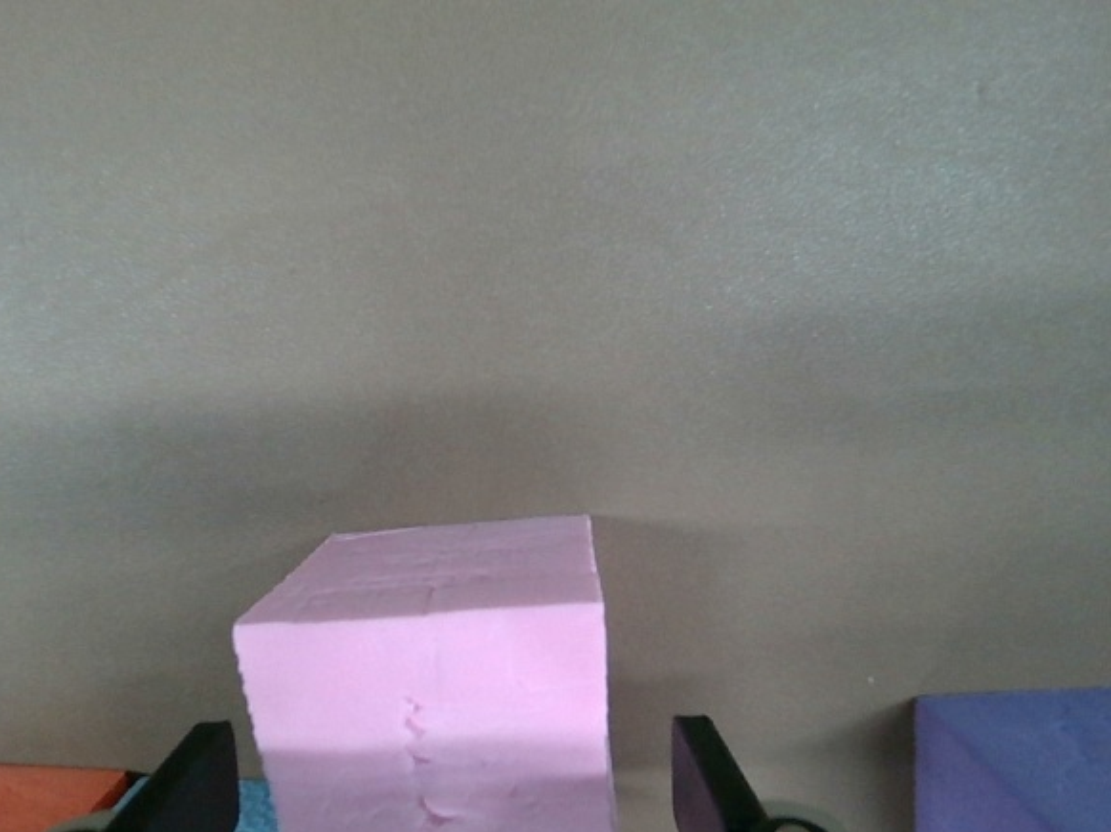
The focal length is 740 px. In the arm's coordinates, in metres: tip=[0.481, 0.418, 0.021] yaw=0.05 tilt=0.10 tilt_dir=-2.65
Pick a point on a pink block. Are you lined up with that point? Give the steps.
Pink block: pixel (435, 716)
Spot straight below the gripper: (454, 731)
Offset right in the image ≈ 0.002 m
Offset up in the image ≈ 0.024 m
Image right, in the arm's axes = (cos(yaw), sin(yaw)) = (cos(0.05), sin(0.05)) = (0.999, 0.050)
Image up, in the arm's axes = (-sin(yaw), cos(yaw)) = (-0.050, 0.999)
Move = offset right · image right + offset up · image up = 0.002 · (0.999, 0.050) + 0.024 · (-0.050, 0.999) = (0.001, 0.024) m
Goal = tip + move = (0.481, 0.418) + (0.001, 0.024) = (0.482, 0.442) m
Distance to move = √(0.001² + 0.024²) = 0.024 m
Lined up (within 0.02 m)? 0.024 ≥ 0.02, so no
